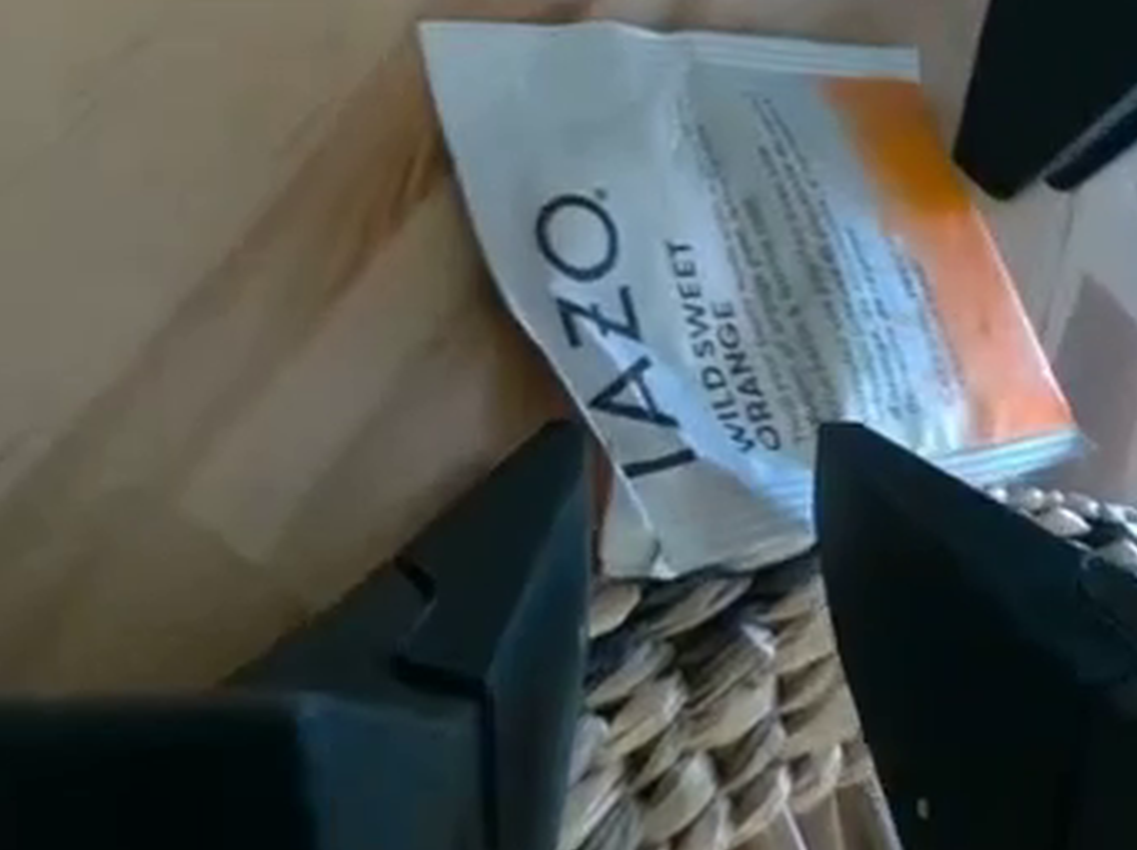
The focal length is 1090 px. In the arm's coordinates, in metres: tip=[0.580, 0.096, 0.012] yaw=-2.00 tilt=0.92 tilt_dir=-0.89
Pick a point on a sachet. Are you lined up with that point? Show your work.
Sachet: pixel (648, 525)
Where the gripper would land, going straight down: (712, 468)
Gap right in the image: about -0.008 m
Gap up in the image: about -0.007 m
Image right, in the arm's axes = (cos(yaw), sin(yaw)) = (cos(-2.00), sin(-2.00)) = (-0.416, -0.909)
Image up, in the arm's axes = (-sin(yaw), cos(yaw)) = (0.909, -0.416)
Move = gap right * image right + gap up * image up = -0.008 * (-0.416, -0.909) + (-0.007) * (0.909, -0.416) = (-0.003, 0.010) m
Target = tip + move = (0.580, 0.096) + (-0.003, 0.010) = (0.577, 0.106) m
Distance to move = sqrt((-0.003)^2 + 0.010^2) = 0.010 m
Lined up (within 0.02 m)? 0.010 < 0.02, so yes
